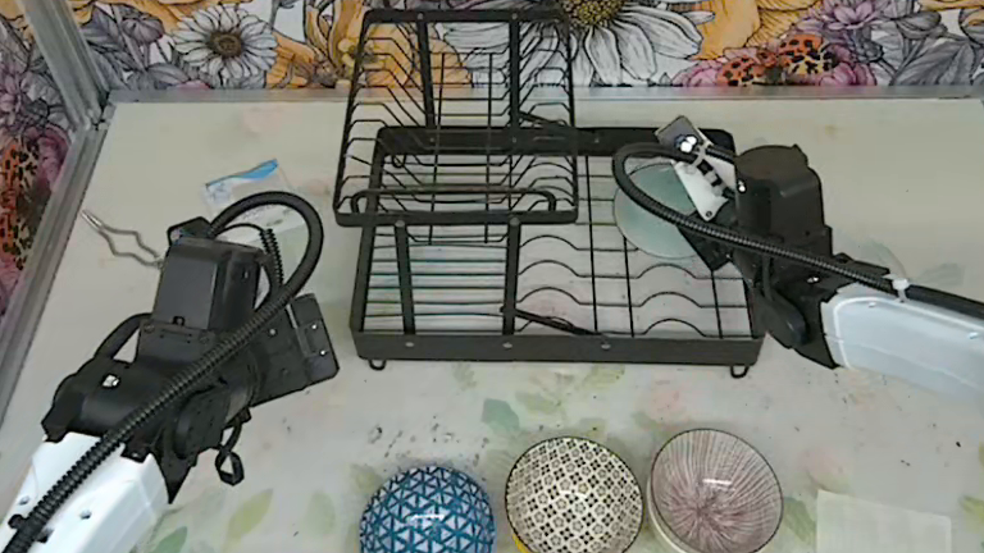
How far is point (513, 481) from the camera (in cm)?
82.8
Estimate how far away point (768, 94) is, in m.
1.287
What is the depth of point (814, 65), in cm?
125.7
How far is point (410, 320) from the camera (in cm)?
92.4
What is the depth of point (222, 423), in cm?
59.7
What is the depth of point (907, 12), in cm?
119.4
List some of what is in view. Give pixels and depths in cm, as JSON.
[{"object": "pink striped ceramic bowl", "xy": [716, 498], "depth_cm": 87.2}, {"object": "brown patterned ceramic bowl", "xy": [573, 503], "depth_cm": 86.8}, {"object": "clear plastic compartment box", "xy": [879, 549], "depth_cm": 87.2}, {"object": "blue geometric patterned bowl", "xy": [420, 544], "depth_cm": 86.8}]
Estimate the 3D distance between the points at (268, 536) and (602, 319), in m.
0.385
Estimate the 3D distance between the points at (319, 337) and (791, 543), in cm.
46.4
